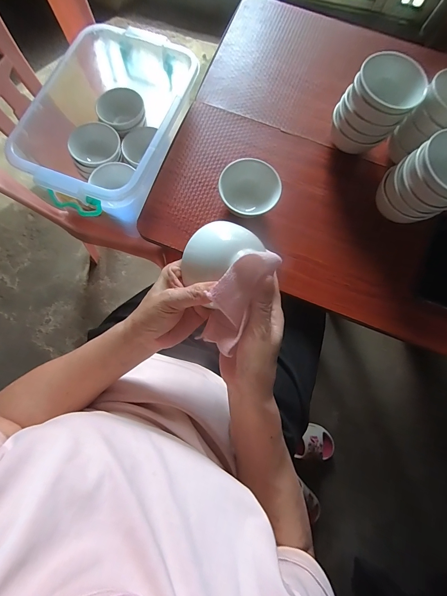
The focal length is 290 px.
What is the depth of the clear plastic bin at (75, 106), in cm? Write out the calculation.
Opposite edges: (145, 30), (65, 201)
Actual size ≈ 35.3 cm
Apparent size = sqrt((145 - 65)^2 + (201 - 30)^2) = 189 px
Depth = focal length * actual size / apparent size = 290 * 35.3 / 189 = 54.2 cm
